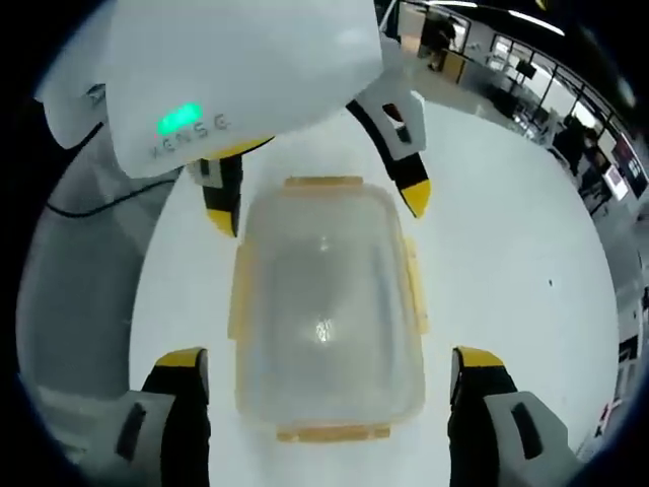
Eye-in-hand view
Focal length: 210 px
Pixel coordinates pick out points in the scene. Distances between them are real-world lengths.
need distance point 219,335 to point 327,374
0.108 meters
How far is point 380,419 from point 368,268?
0.149 meters
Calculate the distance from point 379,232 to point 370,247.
0.021 meters
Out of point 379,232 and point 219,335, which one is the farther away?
point 379,232
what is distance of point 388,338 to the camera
0.179 meters
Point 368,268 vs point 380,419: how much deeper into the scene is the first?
0.069 meters
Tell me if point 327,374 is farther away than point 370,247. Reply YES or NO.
NO
